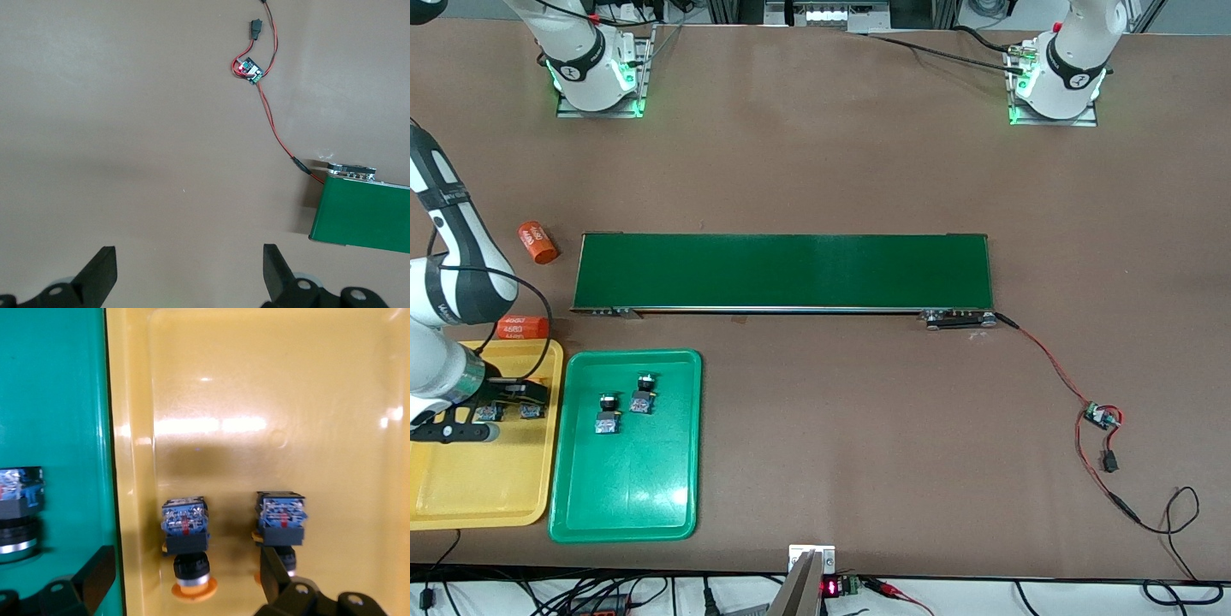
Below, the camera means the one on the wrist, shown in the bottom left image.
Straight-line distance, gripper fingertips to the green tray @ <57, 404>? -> 16.6 centimeters
